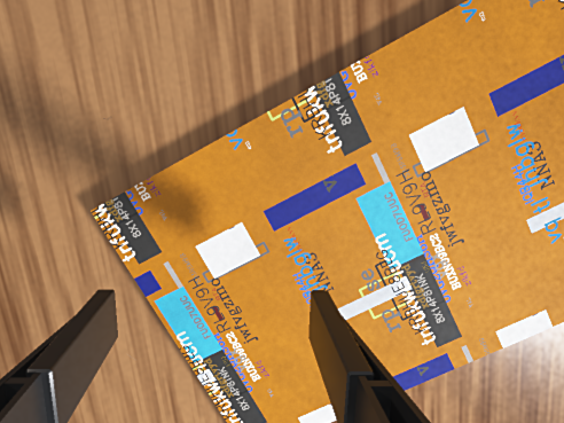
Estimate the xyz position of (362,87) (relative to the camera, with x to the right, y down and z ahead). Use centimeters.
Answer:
(3.5, -5.8, 15.5)

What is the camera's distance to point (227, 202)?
0.16 meters

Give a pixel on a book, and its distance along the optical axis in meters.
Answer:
(405, 204), 0.172 meters

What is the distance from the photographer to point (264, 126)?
153mm

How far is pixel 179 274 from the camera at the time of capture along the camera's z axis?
0.17 meters

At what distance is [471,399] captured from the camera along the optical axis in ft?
0.72

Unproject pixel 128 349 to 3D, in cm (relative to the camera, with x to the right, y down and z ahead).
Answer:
(-9.1, 8.0, 18.4)

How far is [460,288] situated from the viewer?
188 mm

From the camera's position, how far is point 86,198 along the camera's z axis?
0.523ft

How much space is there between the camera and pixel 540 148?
0.17 m

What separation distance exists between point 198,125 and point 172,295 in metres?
0.09

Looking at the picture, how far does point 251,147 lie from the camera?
0.15 m
